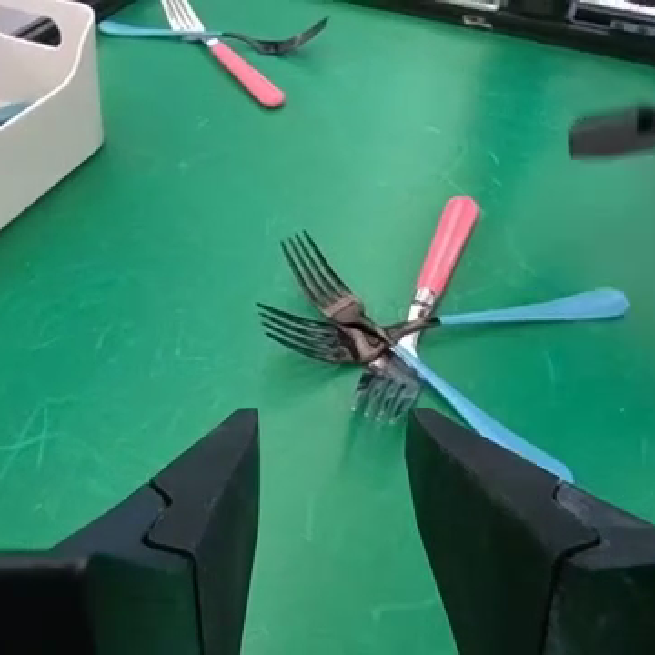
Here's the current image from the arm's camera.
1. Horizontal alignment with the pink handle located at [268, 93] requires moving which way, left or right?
left
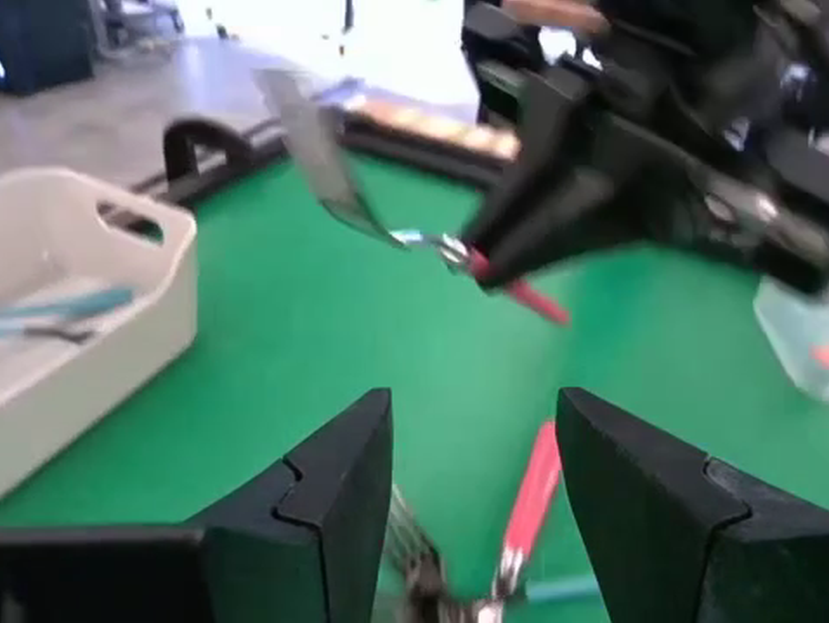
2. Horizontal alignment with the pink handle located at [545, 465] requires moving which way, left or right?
right
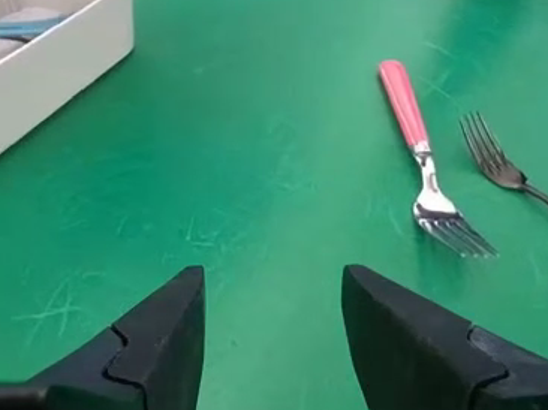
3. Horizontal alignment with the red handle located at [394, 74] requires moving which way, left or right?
right
